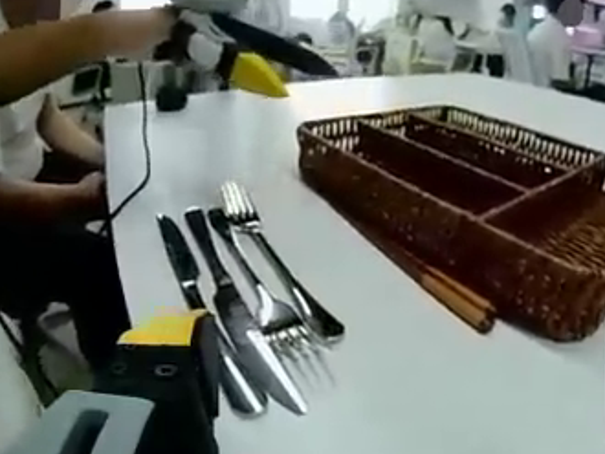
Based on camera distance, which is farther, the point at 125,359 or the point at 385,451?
the point at 385,451

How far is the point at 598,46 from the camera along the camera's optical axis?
2022 mm

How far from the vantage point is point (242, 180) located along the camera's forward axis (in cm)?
42.3

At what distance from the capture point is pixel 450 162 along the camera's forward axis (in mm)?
337

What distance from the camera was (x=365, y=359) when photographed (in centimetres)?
20.5

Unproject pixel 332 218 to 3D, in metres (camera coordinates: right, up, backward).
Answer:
(0.027, 0.008, -0.345)

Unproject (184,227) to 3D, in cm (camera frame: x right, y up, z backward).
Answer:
(-10.6, -0.4, -33.7)

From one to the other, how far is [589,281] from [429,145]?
325 mm

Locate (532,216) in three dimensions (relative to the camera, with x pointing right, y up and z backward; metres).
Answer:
(0.182, 0.003, -0.273)

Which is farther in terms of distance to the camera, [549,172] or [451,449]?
[549,172]

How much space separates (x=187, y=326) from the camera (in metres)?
0.109

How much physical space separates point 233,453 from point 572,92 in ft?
7.203

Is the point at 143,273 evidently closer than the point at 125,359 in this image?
No

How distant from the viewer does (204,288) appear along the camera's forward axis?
0.870ft

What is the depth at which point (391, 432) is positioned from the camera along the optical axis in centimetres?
16.2

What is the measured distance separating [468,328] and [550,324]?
0.051m

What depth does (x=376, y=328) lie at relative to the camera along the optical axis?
0.740 ft

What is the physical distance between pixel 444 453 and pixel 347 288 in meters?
0.134

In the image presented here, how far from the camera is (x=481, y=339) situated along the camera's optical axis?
0.206 metres

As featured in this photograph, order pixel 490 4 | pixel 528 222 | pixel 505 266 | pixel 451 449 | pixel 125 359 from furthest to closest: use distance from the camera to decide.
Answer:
pixel 490 4 > pixel 528 222 > pixel 505 266 > pixel 451 449 > pixel 125 359

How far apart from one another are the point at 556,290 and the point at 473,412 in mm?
85

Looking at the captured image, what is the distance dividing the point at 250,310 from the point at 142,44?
0.271 meters

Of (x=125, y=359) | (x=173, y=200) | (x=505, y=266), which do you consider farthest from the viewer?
(x=173, y=200)
